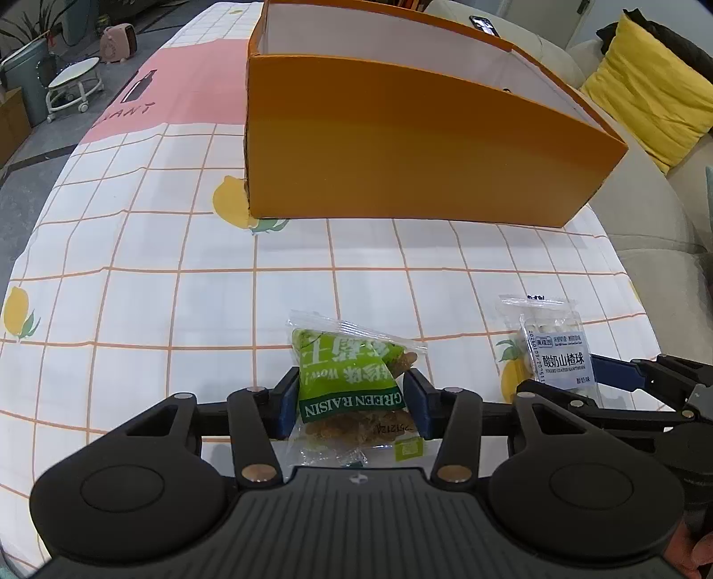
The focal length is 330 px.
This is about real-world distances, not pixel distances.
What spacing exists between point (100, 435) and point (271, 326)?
0.12m

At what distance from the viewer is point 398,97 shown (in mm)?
150

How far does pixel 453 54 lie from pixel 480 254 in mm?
261

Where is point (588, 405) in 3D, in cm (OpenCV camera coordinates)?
(10.8, 5.0, 12.5)

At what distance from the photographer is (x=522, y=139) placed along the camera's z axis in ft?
0.60

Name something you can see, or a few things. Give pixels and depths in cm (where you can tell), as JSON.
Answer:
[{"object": "green raisin packet", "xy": [348, 379], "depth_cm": 12.5}, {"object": "yellow cushion", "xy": [645, 84]}, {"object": "stool", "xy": [74, 84]}, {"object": "orange box", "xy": [401, 147], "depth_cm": 18.1}]

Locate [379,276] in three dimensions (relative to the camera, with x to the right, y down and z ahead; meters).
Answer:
(0.013, -0.014, 0.212)

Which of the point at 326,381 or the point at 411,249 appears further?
the point at 411,249

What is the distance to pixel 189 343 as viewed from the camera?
165mm

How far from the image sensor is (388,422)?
0.13 metres

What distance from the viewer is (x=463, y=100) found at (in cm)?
15.5

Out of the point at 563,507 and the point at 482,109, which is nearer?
the point at 563,507

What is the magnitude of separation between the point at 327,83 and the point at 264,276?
0.378 ft

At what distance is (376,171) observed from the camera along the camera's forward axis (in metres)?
0.20

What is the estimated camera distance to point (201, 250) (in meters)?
0.19

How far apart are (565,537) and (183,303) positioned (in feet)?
0.65

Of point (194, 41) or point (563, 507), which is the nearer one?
point (563, 507)

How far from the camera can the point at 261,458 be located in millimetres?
65
